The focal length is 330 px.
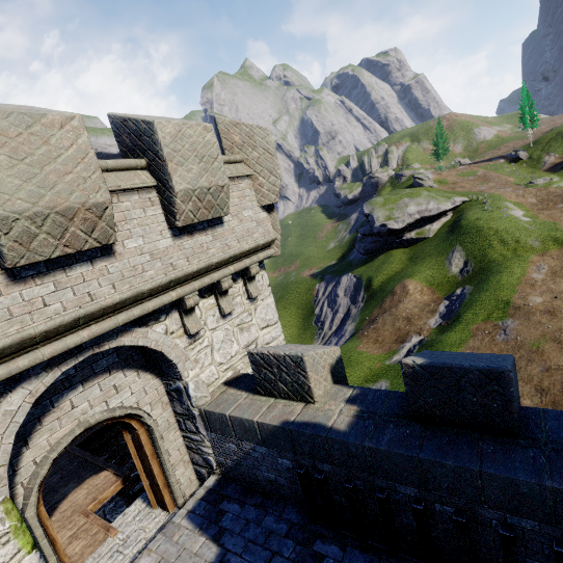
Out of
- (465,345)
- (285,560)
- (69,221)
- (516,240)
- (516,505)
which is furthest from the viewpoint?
(516,240)

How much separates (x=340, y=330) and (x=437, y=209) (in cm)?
2046

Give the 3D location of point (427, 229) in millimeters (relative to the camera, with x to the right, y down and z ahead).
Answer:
(19716, -7131, 43317)

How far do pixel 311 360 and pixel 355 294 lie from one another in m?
40.1

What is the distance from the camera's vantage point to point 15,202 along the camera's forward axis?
4.03 metres

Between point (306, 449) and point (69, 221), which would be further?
point (306, 449)

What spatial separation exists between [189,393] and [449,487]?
4.80 metres

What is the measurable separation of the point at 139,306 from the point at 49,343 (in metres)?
1.35

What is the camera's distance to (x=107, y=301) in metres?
5.26

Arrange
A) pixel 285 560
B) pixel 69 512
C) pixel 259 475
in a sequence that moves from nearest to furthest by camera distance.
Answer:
1. pixel 285 560
2. pixel 259 475
3. pixel 69 512

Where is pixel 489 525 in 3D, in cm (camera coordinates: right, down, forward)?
(257, 298, 408)

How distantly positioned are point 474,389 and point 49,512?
9902mm

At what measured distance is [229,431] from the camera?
661cm

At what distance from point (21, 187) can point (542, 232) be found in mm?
40173

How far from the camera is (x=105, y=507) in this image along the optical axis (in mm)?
13387

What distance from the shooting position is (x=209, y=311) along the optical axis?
752cm

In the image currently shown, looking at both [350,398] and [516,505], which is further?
[350,398]

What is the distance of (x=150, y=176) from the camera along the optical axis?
598cm

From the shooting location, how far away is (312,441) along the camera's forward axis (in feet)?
17.7

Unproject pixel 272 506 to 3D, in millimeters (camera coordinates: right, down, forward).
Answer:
(-139, 4098, 6316)

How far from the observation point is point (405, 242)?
44.9 m

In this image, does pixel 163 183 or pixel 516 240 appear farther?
pixel 516 240

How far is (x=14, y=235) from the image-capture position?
13.5 ft
